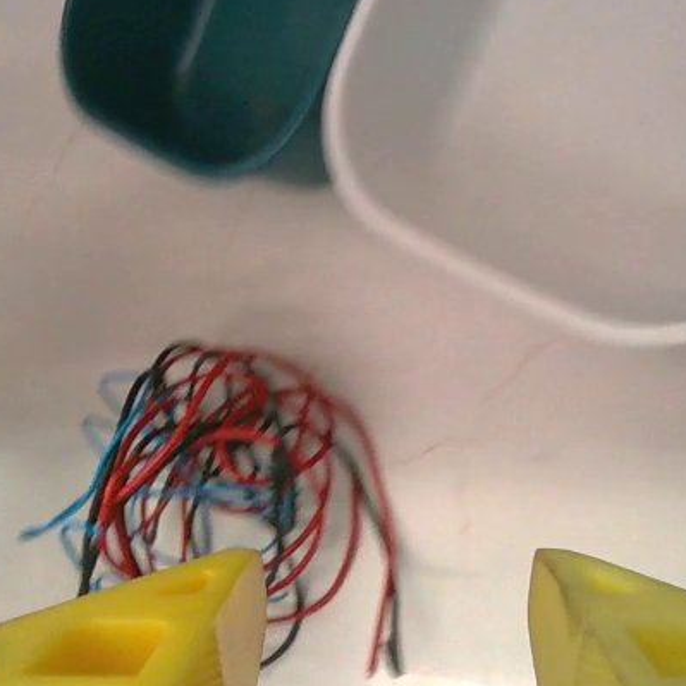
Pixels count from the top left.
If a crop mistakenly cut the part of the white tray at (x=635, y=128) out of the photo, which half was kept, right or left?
left
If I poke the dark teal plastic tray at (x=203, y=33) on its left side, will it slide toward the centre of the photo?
yes
